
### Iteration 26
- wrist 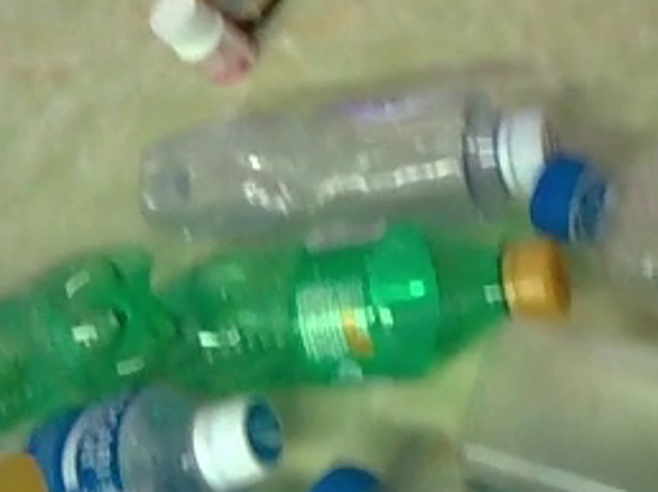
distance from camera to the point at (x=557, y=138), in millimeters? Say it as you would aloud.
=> three hundred seventy-three millimetres
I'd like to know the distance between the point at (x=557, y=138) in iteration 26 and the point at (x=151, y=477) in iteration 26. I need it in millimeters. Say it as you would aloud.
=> one hundred ninety-three millimetres

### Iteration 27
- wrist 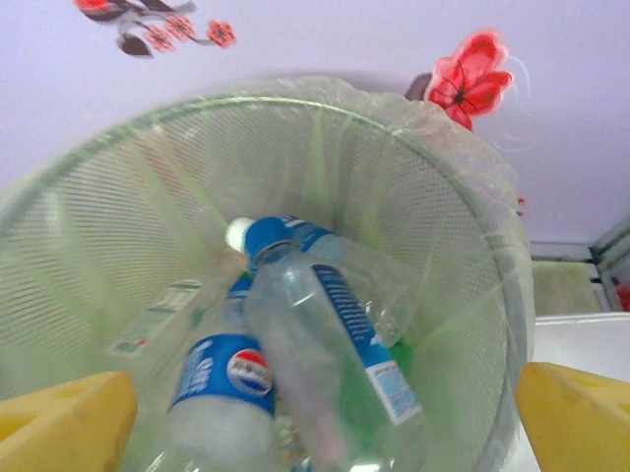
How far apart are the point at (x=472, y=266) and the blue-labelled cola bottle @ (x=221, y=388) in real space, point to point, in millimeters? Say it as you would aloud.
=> one hundred forty-three millimetres
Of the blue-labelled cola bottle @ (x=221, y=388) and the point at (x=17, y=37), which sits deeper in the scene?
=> the point at (x=17, y=37)
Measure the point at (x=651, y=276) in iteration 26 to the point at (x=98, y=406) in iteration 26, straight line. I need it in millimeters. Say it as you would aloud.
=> two hundred sixteen millimetres
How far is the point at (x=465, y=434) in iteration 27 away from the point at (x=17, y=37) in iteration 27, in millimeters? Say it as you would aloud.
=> four hundred thirty millimetres
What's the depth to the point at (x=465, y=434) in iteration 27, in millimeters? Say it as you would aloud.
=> one hundred fifty-eight millimetres
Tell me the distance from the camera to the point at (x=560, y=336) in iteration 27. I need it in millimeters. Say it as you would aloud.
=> three hundred fifty-three millimetres
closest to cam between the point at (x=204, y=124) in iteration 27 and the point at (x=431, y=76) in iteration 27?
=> the point at (x=204, y=124) in iteration 27
